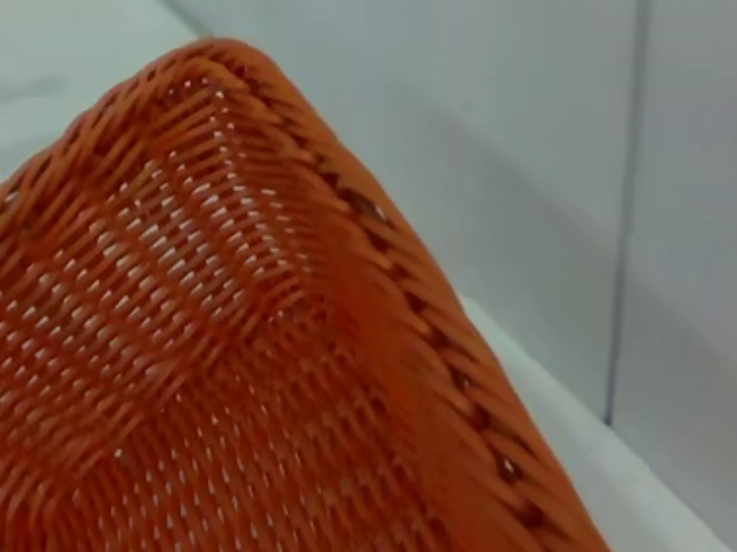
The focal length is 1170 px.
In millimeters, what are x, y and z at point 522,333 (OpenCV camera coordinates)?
(64, 24, 491)

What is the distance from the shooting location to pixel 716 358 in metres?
0.375

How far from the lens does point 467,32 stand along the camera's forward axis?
0.415 metres

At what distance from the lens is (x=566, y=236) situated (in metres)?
0.421

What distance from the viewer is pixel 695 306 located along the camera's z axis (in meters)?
0.371

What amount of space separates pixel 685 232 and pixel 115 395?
24.8 centimetres

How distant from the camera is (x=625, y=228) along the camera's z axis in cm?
38.5

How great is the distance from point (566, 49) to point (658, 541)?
182 millimetres

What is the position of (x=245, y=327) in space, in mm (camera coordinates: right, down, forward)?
(-51, 22, 495)

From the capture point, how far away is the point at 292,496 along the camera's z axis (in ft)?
1.474

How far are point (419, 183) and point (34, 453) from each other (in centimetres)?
19.3

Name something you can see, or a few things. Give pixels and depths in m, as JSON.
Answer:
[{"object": "basket", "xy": [166, 418], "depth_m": 0.492}]

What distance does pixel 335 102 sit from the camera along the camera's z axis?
54.9cm

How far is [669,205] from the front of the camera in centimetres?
35.7

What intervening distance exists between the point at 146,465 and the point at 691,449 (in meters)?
0.212

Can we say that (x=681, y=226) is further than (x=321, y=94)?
No
